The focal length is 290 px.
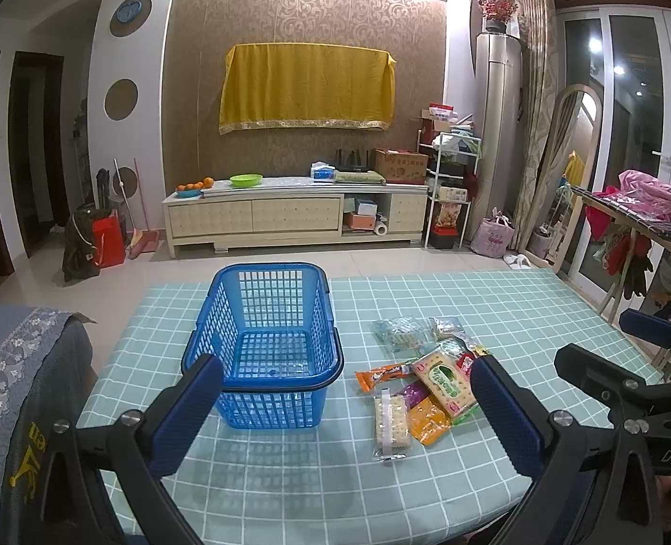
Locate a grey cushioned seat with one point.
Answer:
[2, 377]

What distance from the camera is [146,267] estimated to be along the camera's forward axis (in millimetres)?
1550

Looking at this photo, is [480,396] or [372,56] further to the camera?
[372,56]

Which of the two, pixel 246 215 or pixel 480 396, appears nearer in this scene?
pixel 480 396

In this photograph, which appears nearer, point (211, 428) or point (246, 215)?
point (211, 428)

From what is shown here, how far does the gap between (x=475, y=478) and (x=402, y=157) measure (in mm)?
1806

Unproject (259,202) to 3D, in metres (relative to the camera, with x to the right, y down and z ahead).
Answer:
(-0.447, -0.408, 1.641)

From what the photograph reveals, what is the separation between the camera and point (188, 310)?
554 millimetres

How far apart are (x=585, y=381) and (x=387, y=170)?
184.4 cm

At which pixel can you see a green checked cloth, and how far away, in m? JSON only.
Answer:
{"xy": [507, 310], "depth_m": 0.597}

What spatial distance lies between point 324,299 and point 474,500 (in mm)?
341

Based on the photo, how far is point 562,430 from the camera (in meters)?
0.052

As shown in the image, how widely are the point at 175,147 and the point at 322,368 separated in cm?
197.7

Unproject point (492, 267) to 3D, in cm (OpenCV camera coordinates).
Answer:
(106.0, -3.0, 177.0)

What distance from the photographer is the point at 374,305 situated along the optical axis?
24.00 inches

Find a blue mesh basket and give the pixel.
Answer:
(268,345)

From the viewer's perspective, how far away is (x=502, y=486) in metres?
0.247

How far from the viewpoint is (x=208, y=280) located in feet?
4.824

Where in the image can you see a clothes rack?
(645, 216)

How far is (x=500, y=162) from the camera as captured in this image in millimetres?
1717

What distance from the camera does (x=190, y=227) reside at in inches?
63.75

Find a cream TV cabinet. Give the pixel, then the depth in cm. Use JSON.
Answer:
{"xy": [294, 216], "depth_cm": 173.0}
